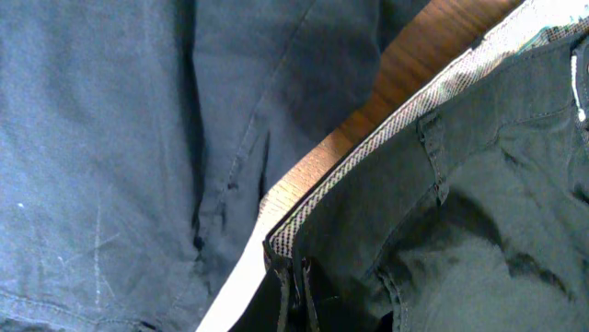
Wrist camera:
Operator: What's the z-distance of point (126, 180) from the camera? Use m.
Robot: 0.152 metres.
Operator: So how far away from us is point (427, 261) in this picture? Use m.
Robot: 0.179 metres.
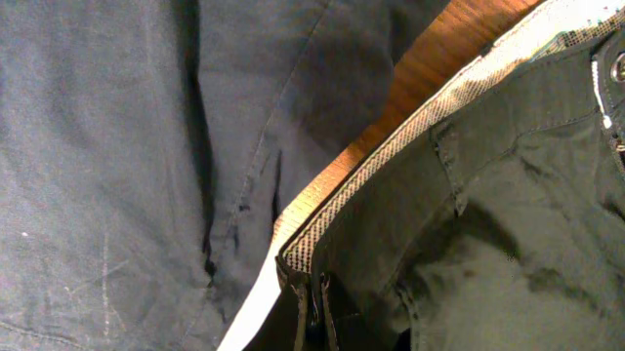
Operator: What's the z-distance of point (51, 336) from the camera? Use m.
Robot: 0.180 metres.
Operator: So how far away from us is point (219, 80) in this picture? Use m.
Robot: 0.133 metres.
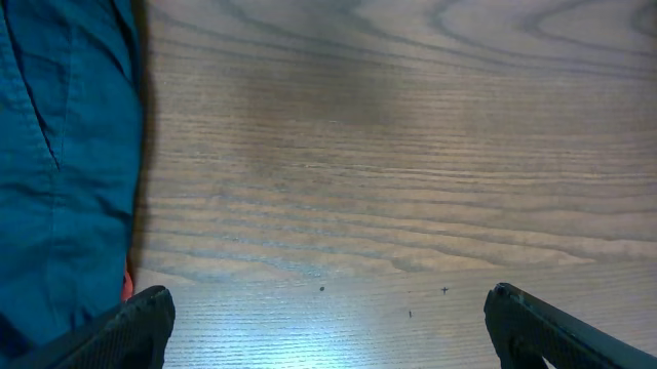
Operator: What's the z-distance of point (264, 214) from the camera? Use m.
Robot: 0.283 metres.
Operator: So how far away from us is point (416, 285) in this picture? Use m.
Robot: 0.296 metres.
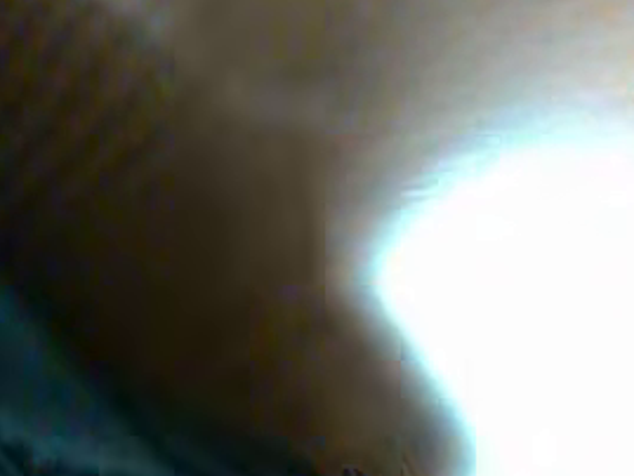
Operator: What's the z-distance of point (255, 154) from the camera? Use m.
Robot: 0.100 metres.
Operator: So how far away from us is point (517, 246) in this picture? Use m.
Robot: 0.101 metres.
